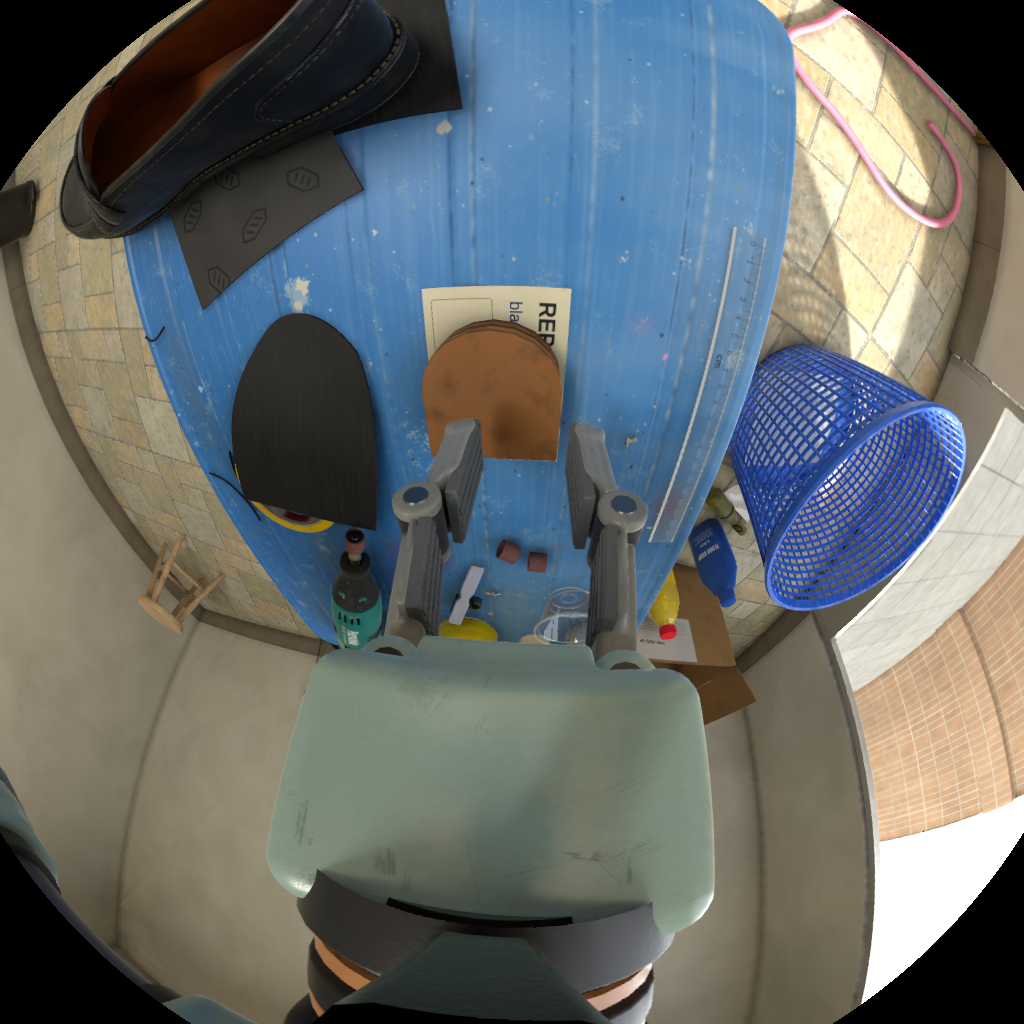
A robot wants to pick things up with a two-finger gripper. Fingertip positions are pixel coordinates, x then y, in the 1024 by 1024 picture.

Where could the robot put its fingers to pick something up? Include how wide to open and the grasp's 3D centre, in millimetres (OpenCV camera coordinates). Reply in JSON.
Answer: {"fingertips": [[430, 590], [497, 598]], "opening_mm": 60, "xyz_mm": [-43, 73, 313]}

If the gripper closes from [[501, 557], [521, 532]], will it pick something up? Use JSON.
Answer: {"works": true}

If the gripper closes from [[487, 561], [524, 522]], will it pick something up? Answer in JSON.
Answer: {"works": true}

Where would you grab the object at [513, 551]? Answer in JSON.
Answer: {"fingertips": [[488, 563], [526, 521]]}

